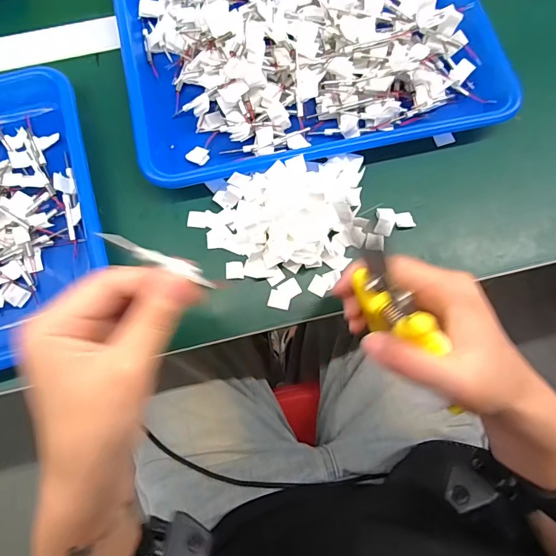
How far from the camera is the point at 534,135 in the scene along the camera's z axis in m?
0.371

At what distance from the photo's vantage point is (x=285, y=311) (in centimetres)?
32.6

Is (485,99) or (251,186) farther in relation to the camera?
(485,99)

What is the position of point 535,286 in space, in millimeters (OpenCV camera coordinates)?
(665, 18, 1092)

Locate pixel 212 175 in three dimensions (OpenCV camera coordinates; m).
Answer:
(-0.057, -0.089, 0.337)

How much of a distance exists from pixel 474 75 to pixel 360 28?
0.379 feet

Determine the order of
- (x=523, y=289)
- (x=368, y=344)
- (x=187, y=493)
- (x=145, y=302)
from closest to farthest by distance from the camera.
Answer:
(x=145, y=302) < (x=368, y=344) < (x=187, y=493) < (x=523, y=289)

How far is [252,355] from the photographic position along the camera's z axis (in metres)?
0.736

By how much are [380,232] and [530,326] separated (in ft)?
3.111

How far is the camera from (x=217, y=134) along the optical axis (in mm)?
347

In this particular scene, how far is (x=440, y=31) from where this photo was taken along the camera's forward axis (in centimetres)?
34.6

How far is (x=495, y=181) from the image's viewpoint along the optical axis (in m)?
0.360

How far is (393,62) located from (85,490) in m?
0.373

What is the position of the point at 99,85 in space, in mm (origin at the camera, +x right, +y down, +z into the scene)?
(-172, -186, 364)

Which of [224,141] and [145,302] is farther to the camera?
[224,141]

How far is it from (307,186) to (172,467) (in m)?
0.332

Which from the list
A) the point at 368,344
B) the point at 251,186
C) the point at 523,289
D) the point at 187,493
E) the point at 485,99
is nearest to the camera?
the point at 368,344

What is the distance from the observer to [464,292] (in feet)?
0.799

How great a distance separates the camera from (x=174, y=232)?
0.335 meters

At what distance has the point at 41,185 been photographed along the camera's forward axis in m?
0.322

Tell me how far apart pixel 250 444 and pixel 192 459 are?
0.216ft

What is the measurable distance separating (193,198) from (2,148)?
17.7cm

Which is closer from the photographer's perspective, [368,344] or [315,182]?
[368,344]
